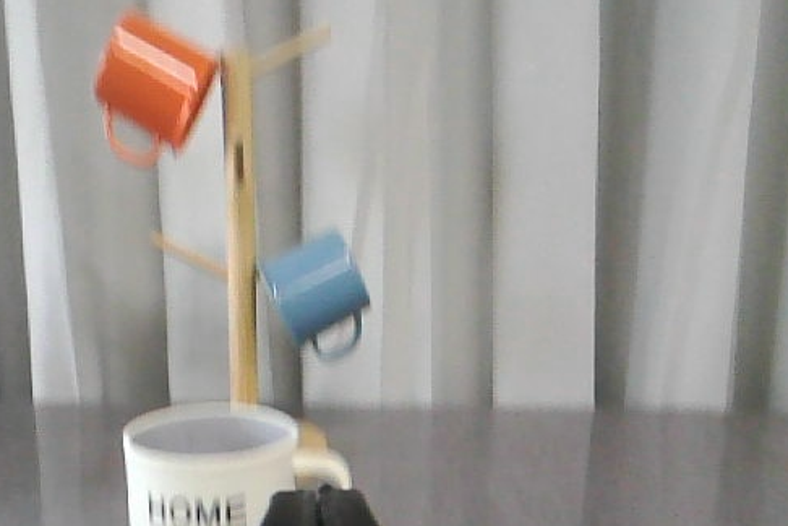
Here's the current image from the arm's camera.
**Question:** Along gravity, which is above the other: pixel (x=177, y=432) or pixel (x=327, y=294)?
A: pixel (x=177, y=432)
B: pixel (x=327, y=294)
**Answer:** B

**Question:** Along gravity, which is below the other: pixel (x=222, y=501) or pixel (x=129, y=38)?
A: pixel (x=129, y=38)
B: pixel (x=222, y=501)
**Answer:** B

